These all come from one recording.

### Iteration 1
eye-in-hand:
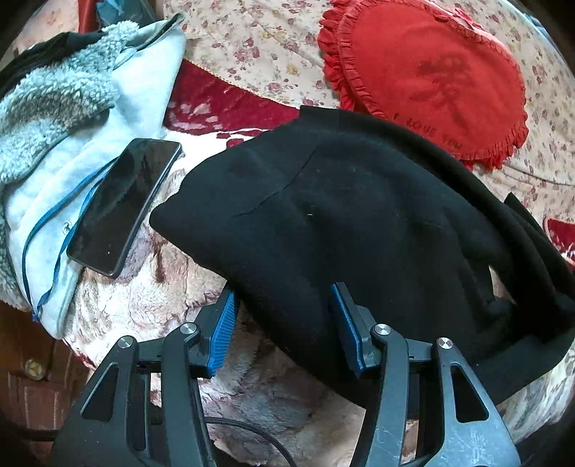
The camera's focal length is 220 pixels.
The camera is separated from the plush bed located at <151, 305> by 13.3 centimeters.

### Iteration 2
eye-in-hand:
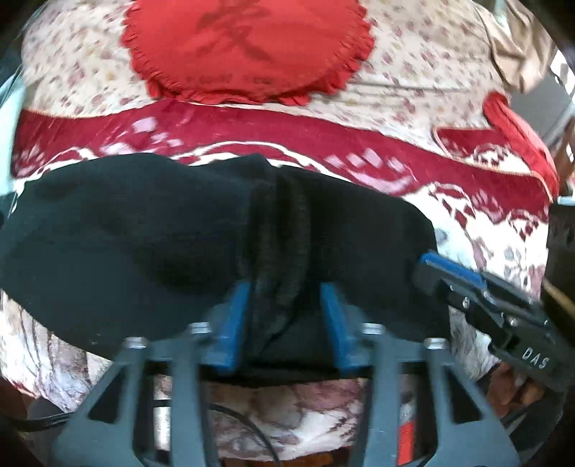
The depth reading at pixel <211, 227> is 11.7 centimeters.
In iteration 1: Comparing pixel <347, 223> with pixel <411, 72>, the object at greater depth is pixel <411, 72>.

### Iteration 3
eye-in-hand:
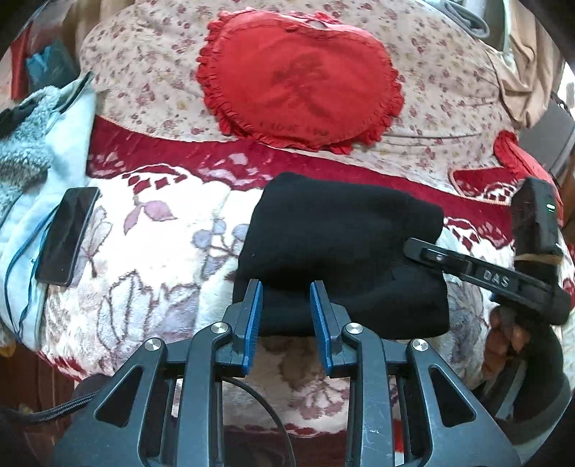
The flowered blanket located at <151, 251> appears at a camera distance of 20.7 centimeters.
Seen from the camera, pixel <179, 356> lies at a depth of 6.6 centimeters.
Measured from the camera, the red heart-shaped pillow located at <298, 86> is 33.3 centimeters away.
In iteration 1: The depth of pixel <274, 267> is 12.3 centimeters.
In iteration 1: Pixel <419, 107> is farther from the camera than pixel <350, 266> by 11.9 centimeters.
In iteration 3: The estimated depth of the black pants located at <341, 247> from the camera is 16.3 centimeters.
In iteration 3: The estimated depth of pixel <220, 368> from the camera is 6.6 centimeters.
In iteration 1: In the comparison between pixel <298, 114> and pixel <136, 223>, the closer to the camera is pixel <136, 223>.
